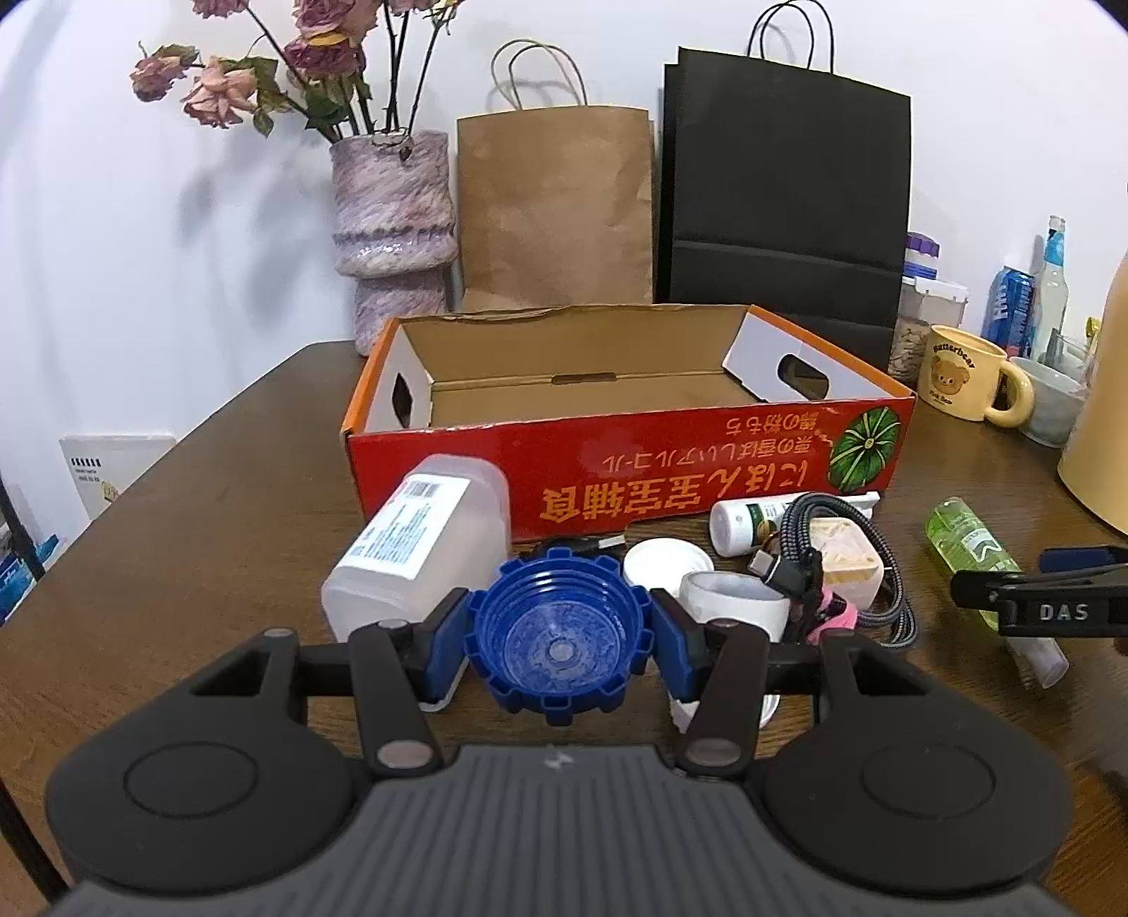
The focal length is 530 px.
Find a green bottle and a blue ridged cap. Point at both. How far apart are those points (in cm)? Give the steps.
Green bottle: pixel (973, 544), depth ≈ 21.6 cm
Blue ridged cap: pixel (558, 635), depth ≈ 14.3 cm
Offset across the image ≈ 22.2 cm
Depth offset = 21.6 - 14.3 = 7.3 cm
Straight-line distance = √(offset across the image² + depth offset²) = √(22.2² + 7.3²) = 23.4 cm
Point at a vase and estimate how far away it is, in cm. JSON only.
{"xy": [392, 233], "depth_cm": 45.5}
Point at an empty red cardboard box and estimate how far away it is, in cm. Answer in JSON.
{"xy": [635, 473], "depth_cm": 25.9}
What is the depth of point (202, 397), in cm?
69.7
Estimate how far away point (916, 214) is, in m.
0.502
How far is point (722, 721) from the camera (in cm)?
6.8
